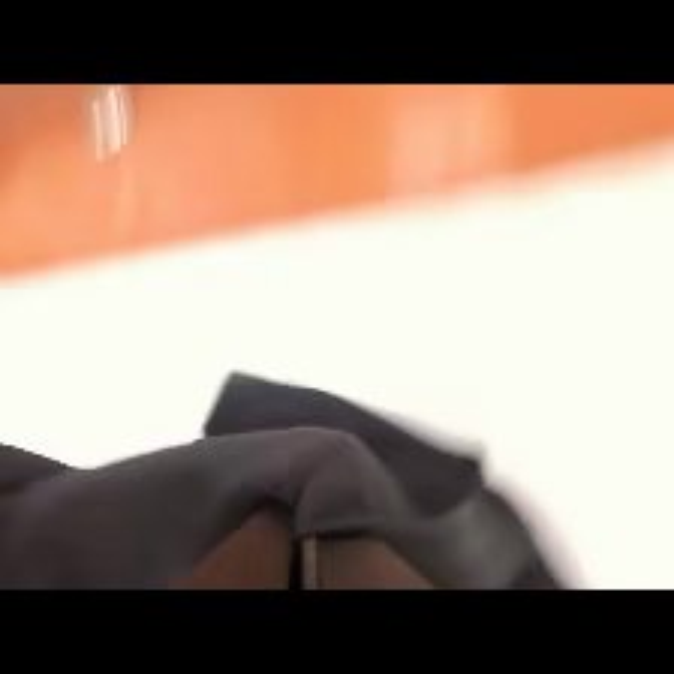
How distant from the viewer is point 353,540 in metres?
0.156
